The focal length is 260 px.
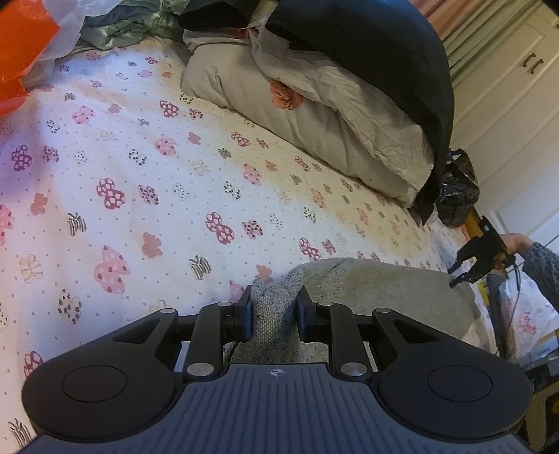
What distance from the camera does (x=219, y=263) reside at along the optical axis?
0.24 m

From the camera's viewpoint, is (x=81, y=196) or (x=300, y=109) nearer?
(x=81, y=196)

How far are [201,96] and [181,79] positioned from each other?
0.06m

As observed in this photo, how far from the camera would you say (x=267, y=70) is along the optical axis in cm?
35.9

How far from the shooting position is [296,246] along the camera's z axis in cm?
31.7

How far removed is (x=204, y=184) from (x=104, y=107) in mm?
180

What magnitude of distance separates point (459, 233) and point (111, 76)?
1309 mm

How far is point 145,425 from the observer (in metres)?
0.04

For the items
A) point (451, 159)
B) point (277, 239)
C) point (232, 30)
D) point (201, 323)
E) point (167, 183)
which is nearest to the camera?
point (201, 323)

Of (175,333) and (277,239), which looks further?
(277,239)

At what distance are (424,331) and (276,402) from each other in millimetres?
60

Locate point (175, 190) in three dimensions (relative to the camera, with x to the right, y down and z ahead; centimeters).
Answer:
(-10.6, -4.6, 25.6)

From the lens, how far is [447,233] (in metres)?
0.83

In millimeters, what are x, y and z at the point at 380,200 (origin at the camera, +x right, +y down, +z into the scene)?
(243, -77, 559)

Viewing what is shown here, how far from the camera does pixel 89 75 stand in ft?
0.84

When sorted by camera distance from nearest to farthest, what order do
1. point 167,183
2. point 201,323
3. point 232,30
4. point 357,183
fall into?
point 201,323, point 167,183, point 232,30, point 357,183

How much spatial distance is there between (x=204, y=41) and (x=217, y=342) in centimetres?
49.9

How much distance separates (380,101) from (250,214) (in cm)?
31.3

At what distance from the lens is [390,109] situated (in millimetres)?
394

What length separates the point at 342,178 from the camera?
0.50 metres

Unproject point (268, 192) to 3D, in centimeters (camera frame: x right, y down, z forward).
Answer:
(-1.0, -5.5, 34.0)

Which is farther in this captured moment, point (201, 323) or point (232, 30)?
point (232, 30)

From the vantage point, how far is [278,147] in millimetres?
418
